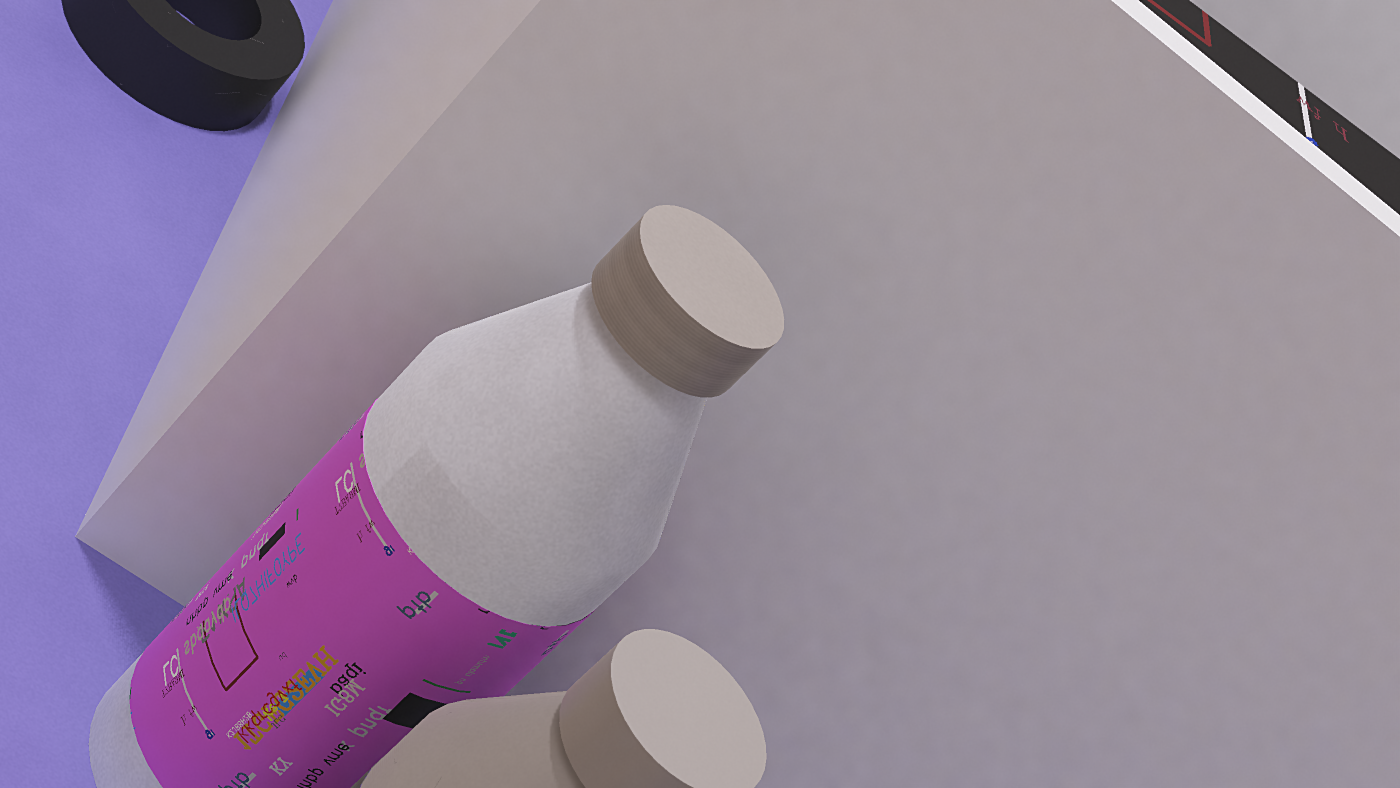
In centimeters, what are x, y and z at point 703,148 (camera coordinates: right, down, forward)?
(0.1, -4.3, 45.8)

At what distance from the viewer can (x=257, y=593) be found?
0.459 m

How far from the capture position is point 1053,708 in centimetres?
52.3

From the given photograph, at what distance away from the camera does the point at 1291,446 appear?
1.579 ft

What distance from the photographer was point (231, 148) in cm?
64.2

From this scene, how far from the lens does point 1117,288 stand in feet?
1.528

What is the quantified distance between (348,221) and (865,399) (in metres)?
0.100

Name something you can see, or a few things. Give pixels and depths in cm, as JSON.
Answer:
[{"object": "bottle", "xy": [449, 526], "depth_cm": 43.2}]

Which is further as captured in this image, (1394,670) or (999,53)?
(1394,670)

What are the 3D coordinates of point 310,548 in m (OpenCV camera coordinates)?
(-0.067, 0.026, 0.450)

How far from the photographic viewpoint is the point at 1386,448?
0.479 m

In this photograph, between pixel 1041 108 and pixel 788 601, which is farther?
pixel 788 601

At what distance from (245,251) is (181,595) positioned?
0.079 m

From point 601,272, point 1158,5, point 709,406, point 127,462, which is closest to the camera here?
point 601,272

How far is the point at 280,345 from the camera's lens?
492 mm

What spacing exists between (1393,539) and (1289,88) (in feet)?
0.512

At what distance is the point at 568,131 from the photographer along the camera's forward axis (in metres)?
0.459

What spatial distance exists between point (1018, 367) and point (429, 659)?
119 millimetres
